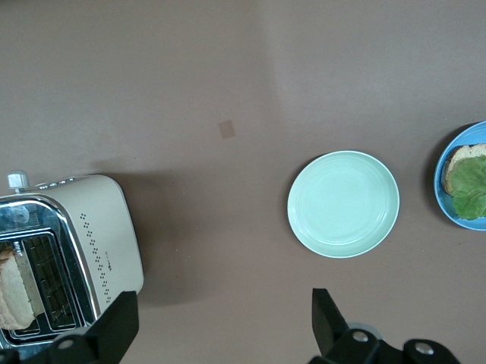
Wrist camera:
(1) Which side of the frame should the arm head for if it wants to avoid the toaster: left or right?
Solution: right
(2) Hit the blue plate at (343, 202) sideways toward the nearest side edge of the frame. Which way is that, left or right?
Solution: right
